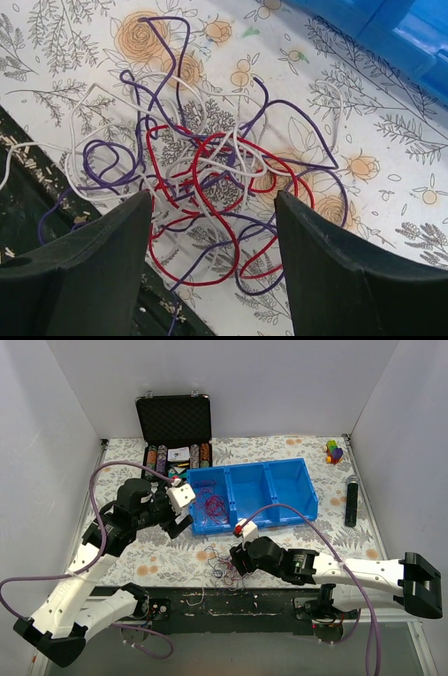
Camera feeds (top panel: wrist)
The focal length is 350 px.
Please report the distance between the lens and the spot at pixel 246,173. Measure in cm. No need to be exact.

About 24 centimetres from the camera.

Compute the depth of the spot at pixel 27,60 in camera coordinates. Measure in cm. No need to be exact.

26 centimetres.

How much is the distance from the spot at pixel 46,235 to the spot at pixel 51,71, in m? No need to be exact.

Around 0.12 metres, point to point.

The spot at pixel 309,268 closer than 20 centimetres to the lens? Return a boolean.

true

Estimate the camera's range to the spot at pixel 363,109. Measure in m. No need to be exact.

Its depth is about 0.24 metres.

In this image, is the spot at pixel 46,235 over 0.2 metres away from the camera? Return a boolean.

true

